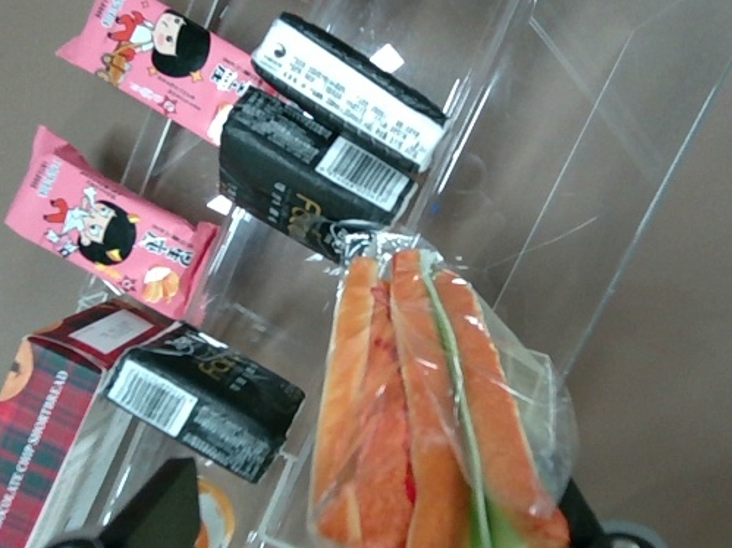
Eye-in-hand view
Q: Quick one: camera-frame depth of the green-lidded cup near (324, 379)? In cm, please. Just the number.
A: Green-lidded cup not visible
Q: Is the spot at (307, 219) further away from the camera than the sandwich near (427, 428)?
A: Yes
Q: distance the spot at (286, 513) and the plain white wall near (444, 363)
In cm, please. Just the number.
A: Not visible
